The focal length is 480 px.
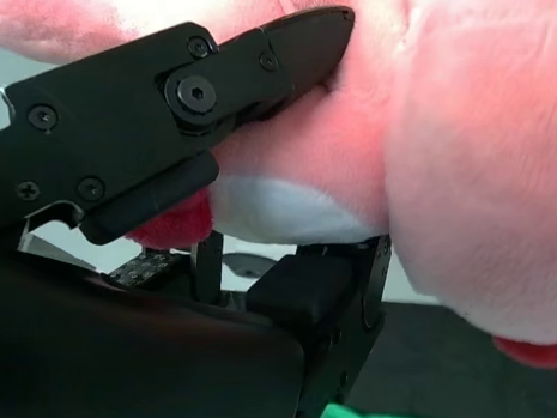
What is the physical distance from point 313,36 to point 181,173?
0.117ft

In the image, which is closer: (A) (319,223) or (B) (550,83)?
(B) (550,83)

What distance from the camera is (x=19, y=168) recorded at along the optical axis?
0.209 ft

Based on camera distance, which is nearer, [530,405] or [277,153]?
[277,153]

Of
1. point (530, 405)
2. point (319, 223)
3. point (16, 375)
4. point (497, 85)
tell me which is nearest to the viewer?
point (16, 375)

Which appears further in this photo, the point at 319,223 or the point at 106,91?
the point at 319,223

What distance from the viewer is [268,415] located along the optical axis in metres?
0.079

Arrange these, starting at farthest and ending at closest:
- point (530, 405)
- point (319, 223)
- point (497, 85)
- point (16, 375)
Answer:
point (530, 405)
point (319, 223)
point (497, 85)
point (16, 375)

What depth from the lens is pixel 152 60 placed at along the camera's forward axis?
0.242 feet

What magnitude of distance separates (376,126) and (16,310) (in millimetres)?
68

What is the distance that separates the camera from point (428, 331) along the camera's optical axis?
29.76 inches

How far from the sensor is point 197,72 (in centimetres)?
7.7

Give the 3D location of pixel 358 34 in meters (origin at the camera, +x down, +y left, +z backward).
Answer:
(-0.035, -0.016, -0.093)

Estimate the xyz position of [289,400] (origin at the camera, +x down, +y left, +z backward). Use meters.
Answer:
(0.034, -0.002, -0.082)

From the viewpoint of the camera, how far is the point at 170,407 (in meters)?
0.066

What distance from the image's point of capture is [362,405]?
72.4cm

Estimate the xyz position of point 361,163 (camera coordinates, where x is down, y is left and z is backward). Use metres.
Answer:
(-0.009, -0.016, -0.093)

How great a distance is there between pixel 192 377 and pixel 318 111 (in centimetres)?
5.4

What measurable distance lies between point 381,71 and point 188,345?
0.062 m

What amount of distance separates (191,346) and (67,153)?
3.2 cm

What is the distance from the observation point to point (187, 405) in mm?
68

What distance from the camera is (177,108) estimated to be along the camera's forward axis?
0.075m
